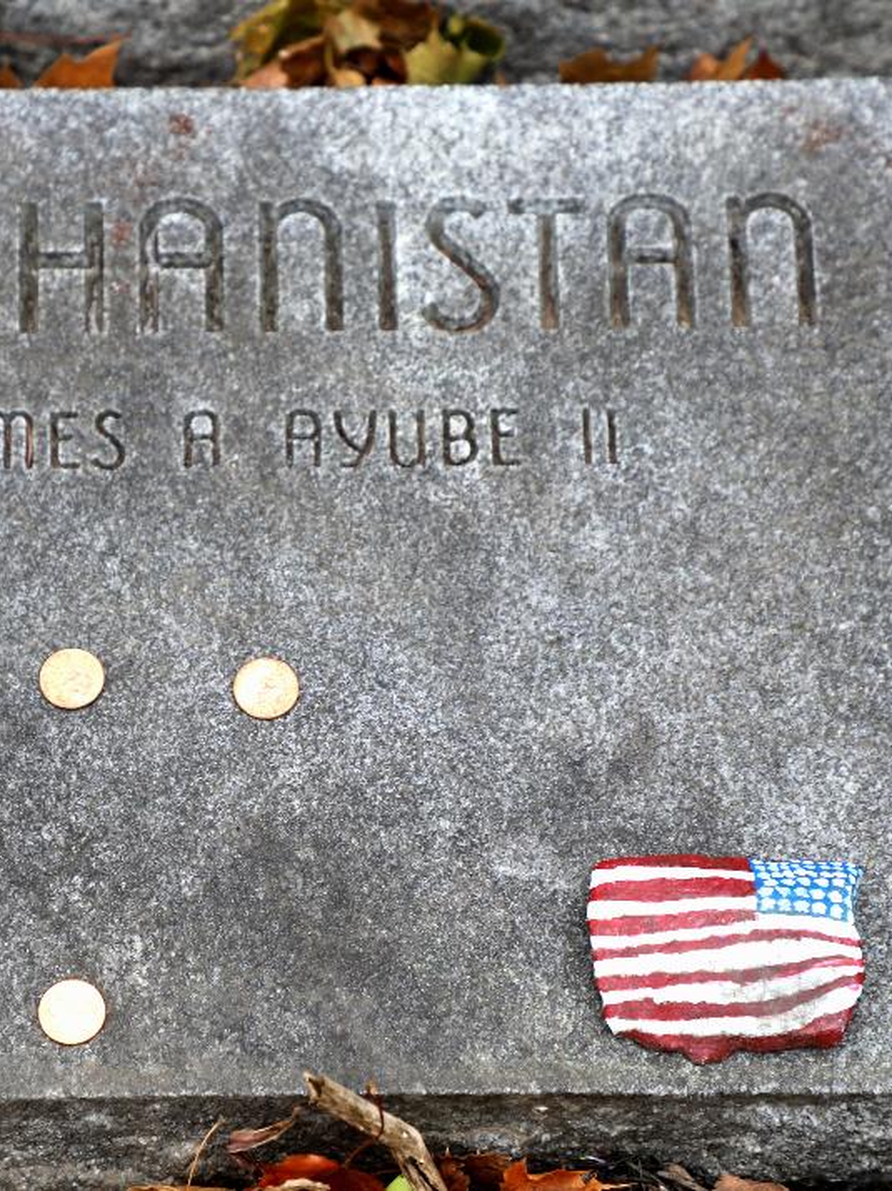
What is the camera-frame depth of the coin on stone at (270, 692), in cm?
247.7
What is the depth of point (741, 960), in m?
2.33
